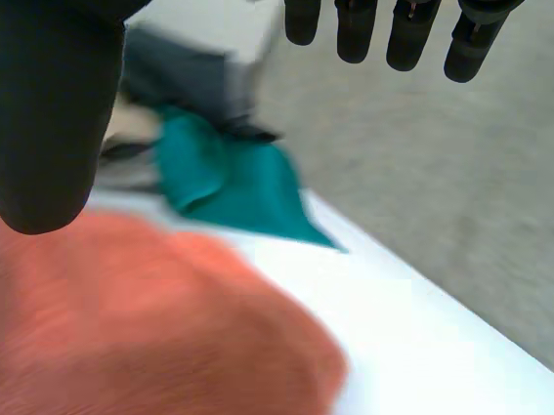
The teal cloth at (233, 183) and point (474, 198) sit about 383 millimeters from each other.
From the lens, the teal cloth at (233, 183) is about 530 millimeters away.
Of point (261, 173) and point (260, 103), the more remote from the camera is point (260, 103).
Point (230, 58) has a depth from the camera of 519 millimeters.
